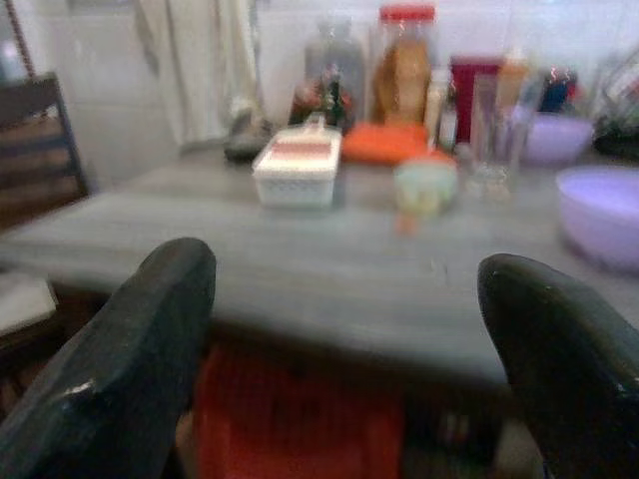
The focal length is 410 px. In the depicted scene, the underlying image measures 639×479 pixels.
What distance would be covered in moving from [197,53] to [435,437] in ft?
3.488

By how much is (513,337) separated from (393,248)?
32.8 cm

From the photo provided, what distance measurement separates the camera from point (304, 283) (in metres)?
0.353

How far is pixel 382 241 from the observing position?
0.425 meters

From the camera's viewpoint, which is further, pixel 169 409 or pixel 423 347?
pixel 423 347

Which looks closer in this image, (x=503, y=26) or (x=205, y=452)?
(x=205, y=452)

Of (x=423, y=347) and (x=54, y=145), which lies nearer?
(x=423, y=347)

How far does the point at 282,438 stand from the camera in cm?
52.6

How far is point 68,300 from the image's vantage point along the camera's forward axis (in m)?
0.410

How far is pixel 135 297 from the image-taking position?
0.231ft

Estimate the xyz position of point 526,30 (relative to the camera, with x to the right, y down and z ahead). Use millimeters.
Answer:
(396, -402, 781)

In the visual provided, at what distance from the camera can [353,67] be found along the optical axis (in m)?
0.817

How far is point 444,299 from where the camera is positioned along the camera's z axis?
0.331 m

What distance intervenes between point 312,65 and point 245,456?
727 mm

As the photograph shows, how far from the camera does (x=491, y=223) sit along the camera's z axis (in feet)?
1.530

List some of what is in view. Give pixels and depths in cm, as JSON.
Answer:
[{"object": "white ribbed plastic box", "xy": [298, 170], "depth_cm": 46.8}]

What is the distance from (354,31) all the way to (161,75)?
473 mm

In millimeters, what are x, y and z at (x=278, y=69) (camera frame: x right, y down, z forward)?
(-106, -399, 959)
